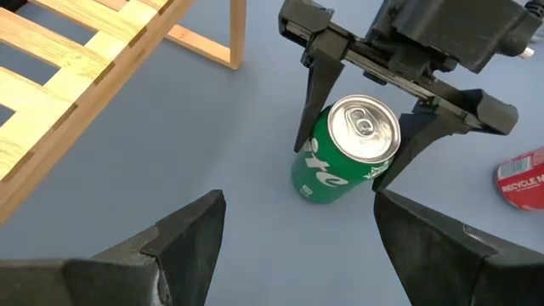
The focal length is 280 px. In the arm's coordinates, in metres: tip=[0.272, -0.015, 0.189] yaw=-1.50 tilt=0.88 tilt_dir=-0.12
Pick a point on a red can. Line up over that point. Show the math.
Red can: pixel (520, 172)
Where the gripper would land: (245, 264)
Offset right in the picture ≈ 0.308 m
Offset up in the picture ≈ 0.099 m
Picture right, in the arm's axes = (cos(yaw), sin(yaw)) = (cos(-1.50), sin(-1.50)) = (0.071, -0.997)
Picture up, in the arm's axes = (-sin(yaw), cos(yaw)) = (0.997, 0.071)
Move = offset right × picture right + offset up × picture up = 0.308 × (0.071, -0.997) + 0.099 × (0.997, 0.071) = (0.121, -0.300) m
New position = tip + move = (0.272, -0.015) + (0.121, -0.300) = (0.393, -0.315) m
Length of the move = √(0.121² + (-0.300)²) = 0.323 m
Lined up before moving (within 0.02 m)? 0.323 ≥ 0.02, so no
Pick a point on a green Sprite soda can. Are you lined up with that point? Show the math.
Green Sprite soda can: pixel (344, 156)
Where the gripper would land: (245, 264)
Offset right in the picture ≈ 0.052 m
Offset up in the picture ≈ 0.056 m
Picture right, in the arm's axes = (cos(yaw), sin(yaw)) = (cos(-1.50), sin(-1.50)) = (0.071, -0.997)
Picture up, in the arm's axes = (-sin(yaw), cos(yaw)) = (0.997, 0.071)
Move = offset right × picture right + offset up × picture up = 0.052 × (0.071, -0.997) + 0.056 × (0.997, 0.071) = (0.060, -0.048) m
New position = tip + move = (0.272, -0.015) + (0.060, -0.048) = (0.332, -0.063) m
Length of the move = √(0.060² + (-0.048)²) = 0.077 m
Lined up (within 0.02 m)? 0.077 ≥ 0.02, so no
